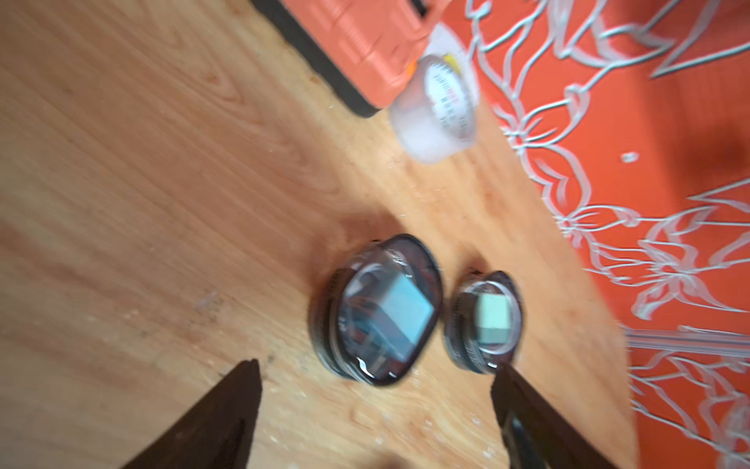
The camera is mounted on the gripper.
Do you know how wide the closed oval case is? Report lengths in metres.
0.083
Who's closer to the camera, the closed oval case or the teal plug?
closed oval case
